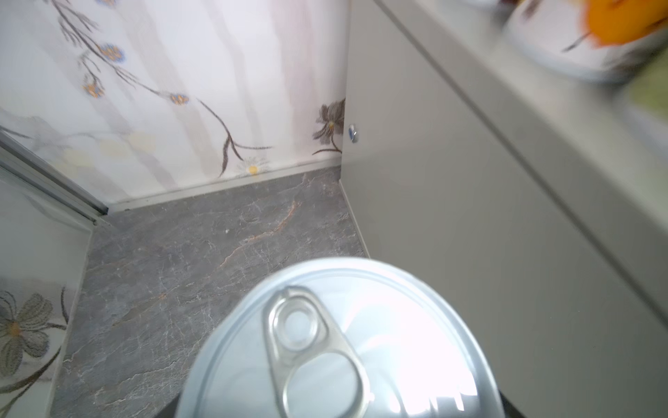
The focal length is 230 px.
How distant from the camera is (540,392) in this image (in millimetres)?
134

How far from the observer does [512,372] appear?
0.152m

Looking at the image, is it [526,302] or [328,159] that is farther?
[328,159]

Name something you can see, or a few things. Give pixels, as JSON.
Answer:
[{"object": "tenth tin", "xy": [336, 344]}]

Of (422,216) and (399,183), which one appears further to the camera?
(399,183)

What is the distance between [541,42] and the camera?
120 millimetres

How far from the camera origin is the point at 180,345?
34.7cm

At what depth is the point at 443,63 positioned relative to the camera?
5.80 inches

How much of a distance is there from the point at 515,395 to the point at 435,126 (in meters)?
0.178

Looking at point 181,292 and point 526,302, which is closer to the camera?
point 526,302

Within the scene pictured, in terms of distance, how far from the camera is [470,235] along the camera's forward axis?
160 mm

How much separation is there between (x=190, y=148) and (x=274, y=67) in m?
0.221

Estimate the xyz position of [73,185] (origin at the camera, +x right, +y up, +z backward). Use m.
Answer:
(-0.485, 0.035, -0.420)

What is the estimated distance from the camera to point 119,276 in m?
0.392

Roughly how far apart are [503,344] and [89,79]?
543 mm

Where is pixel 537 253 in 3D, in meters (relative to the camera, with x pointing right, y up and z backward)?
(0.098, -0.022, -0.117)

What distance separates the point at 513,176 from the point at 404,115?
0.357ft

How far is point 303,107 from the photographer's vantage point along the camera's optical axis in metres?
0.456
